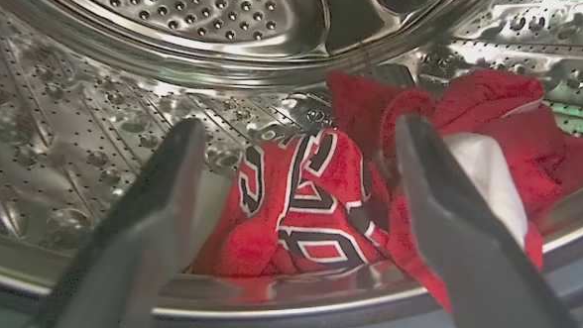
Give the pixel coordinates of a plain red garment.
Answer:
(524, 140)

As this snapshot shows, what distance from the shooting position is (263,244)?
9.83 inches

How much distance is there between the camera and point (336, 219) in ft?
0.816

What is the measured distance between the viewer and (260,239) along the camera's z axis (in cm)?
25.0

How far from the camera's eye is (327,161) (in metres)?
0.251

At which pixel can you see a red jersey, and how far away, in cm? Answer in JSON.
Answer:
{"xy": [301, 208], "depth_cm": 25.3}

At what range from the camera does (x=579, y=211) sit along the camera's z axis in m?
0.216
